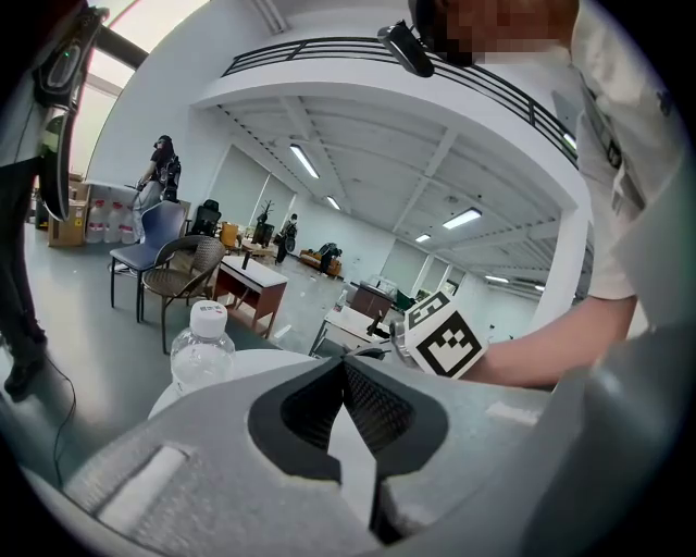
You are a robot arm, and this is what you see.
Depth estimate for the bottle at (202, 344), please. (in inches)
4.5
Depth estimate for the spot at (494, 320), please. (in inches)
165.9
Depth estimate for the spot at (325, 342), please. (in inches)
60.6
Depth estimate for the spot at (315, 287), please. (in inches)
170.6
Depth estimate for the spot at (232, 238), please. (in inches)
130.5
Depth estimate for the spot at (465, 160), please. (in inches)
60.3
